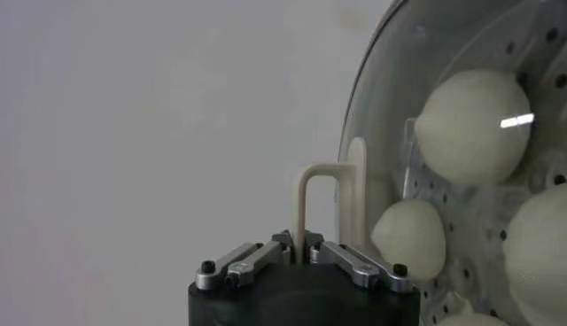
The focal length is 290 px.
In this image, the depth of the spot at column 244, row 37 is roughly 51.5 centimetres.
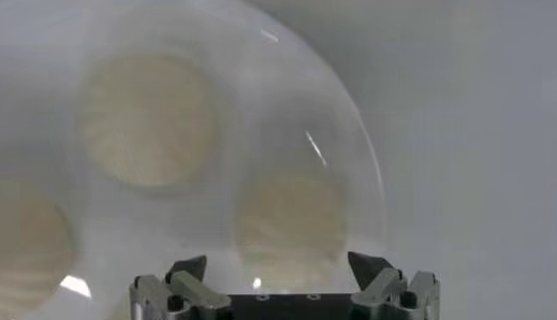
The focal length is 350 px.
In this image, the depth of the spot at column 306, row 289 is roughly 25.3 centimetres.
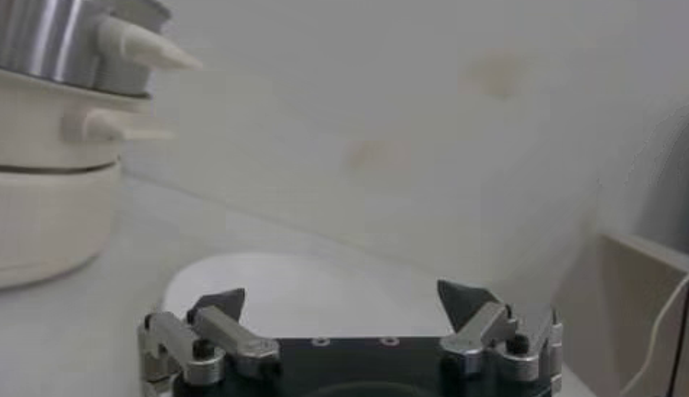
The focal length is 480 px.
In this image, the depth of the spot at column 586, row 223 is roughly 78.7 centimetres.
